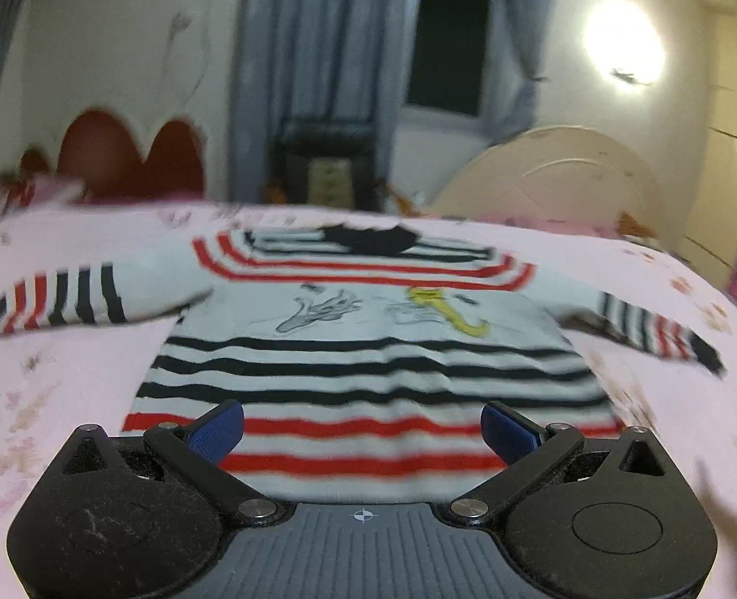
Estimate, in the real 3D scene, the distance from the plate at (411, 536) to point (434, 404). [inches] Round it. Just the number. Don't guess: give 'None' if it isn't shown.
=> None
Find the small white sweater. Give the pixel, then the depth in inches. Don't guess: give 'None' if it isn't shown.
=> (364, 331), 14 in
From where this photo was taken, how far away is the cream rounded headboard? [inches] Round it. Just the number. Don't guess: give 'None' if it isn't shown.
=> 71
What depth does the camera see the pink floral bedsheet at (74, 379) at? [inches] Round it. Just the number. Don't guess: give 'None' if it isn't shown.
=> 9
